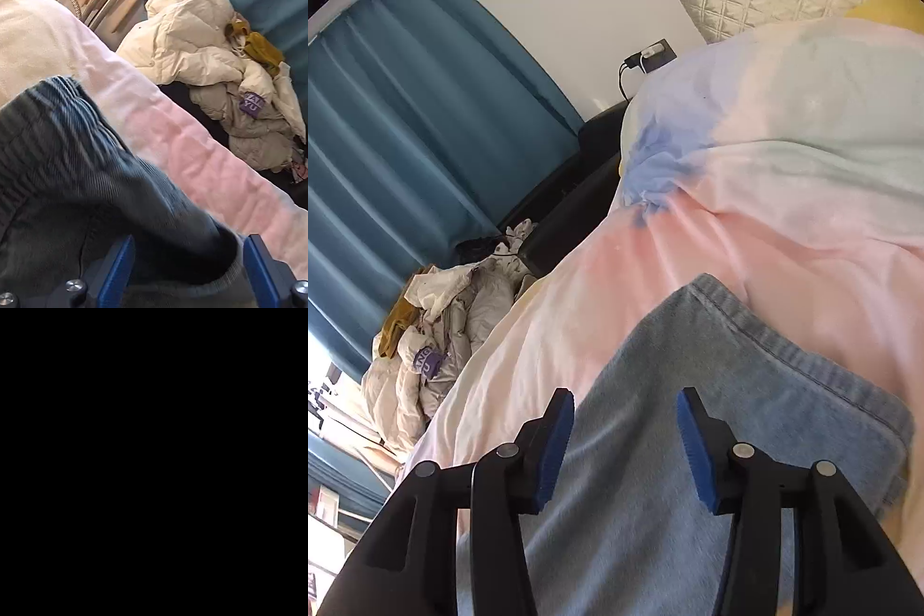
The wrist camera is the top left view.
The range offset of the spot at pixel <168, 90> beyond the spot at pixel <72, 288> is 76.9 cm.
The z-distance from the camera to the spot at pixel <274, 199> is 45.9 cm.
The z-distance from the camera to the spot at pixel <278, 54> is 91.2 cm.
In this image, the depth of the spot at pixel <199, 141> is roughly 37.4 cm.
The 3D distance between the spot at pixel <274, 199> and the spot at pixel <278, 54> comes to 75.7 cm.
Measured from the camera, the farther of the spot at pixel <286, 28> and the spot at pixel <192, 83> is the spot at pixel <286, 28>.
